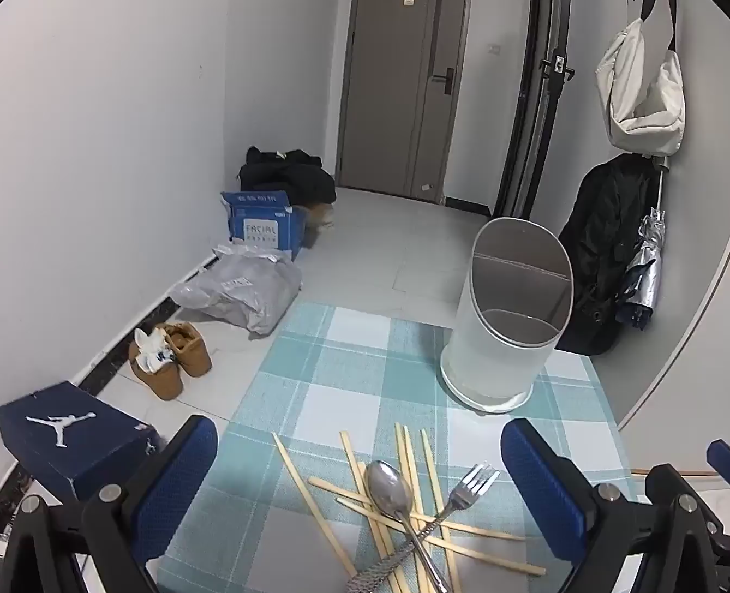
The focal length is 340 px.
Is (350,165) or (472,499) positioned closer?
(472,499)

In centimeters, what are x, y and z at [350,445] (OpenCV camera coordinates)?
(-1.2, 13.2, 27.8)

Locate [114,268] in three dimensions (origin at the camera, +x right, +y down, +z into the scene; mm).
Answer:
(-693, -97, 745)

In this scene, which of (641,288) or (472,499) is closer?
(472,499)

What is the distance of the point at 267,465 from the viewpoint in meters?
0.250

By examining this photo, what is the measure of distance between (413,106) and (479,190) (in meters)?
0.791

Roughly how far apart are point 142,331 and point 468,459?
3.080 feet

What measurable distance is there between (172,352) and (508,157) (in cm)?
216.0

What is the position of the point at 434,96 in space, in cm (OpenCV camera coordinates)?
(49.7, -145.1, 208.3)

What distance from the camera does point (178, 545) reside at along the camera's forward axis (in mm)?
171

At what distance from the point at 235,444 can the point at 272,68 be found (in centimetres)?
165.4

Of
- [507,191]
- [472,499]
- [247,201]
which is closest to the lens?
[472,499]

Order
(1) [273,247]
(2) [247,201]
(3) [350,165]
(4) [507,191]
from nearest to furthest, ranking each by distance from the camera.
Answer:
(2) [247,201]
(1) [273,247]
(4) [507,191]
(3) [350,165]

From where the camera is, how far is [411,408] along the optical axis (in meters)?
0.324

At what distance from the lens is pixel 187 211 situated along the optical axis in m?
1.035

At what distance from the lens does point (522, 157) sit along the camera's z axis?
175.1cm

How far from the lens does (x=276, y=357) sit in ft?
1.184

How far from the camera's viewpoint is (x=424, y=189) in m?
2.480

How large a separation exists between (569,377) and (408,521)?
0.980 ft

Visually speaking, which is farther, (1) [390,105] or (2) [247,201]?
(1) [390,105]

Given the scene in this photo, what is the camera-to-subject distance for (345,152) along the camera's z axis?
2.460 m

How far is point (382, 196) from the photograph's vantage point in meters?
2.454

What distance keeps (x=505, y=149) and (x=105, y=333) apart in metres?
2.533
